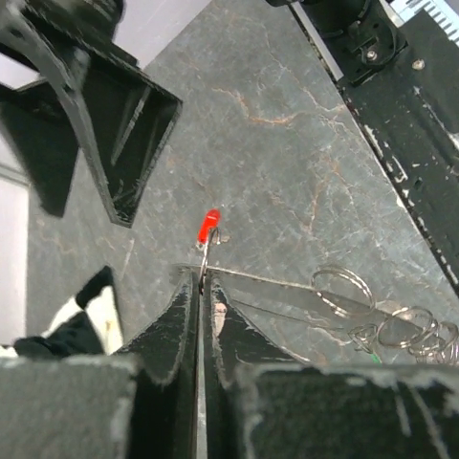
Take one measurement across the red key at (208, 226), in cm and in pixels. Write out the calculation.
Actual size ~ 5.0 cm
Edges: (201, 244), (216, 210)
Apparent size = sqrt((216 - 201)**2 + (244 - 210)**2) = 37 px
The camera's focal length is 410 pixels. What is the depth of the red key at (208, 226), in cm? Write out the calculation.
Depth = focal length * actual size / apparent size = 410 * 5.0 / 37 = 55.4 cm
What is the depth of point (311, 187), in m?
0.468
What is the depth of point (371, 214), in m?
0.414
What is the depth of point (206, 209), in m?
0.569
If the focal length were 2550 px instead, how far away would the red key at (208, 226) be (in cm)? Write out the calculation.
Depth = focal length * actual size / apparent size = 2550 * 5.0 / 37 = 344.6 cm
